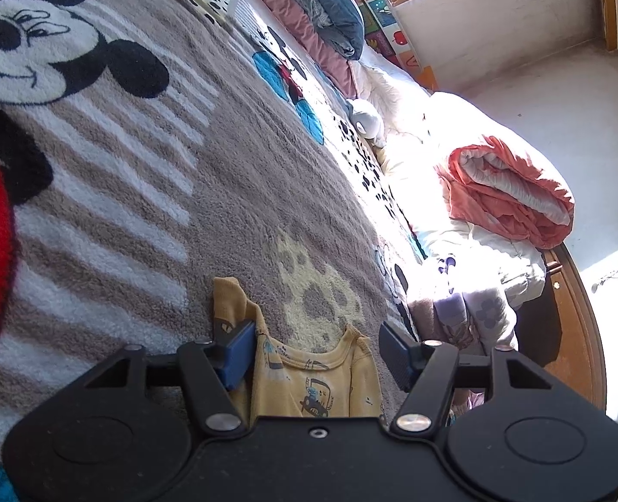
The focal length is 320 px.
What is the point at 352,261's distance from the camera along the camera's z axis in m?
0.36

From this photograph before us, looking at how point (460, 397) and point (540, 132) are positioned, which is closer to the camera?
point (460, 397)

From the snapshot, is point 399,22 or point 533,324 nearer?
point 533,324

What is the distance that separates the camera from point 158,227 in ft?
0.45

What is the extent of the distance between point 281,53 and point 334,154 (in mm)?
263

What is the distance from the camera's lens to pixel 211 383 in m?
0.07

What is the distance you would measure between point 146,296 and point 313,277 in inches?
6.37

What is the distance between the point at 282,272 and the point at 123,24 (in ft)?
0.73

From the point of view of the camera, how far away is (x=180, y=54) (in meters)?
0.21

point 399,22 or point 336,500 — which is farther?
point 399,22

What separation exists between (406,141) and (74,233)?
1.08 m

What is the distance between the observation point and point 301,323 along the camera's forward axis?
0.22 meters

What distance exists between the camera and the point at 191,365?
0.08 meters

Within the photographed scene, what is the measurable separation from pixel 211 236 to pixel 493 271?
48.1 centimetres

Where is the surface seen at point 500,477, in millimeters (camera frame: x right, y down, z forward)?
(33, 39, 38)

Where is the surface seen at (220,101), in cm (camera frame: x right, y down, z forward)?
(-7.4, -12.4, 24.1)

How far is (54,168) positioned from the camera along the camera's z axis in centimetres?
9.5

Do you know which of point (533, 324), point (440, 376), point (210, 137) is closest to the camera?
point (440, 376)

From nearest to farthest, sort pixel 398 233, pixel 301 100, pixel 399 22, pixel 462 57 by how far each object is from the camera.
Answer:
pixel 301 100 < pixel 398 233 < pixel 399 22 < pixel 462 57

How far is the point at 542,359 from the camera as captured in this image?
882 millimetres

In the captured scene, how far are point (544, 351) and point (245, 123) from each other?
119.8cm

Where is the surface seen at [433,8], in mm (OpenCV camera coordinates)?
(614, -1226, 1188)

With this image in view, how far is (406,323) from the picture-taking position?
1.488 feet
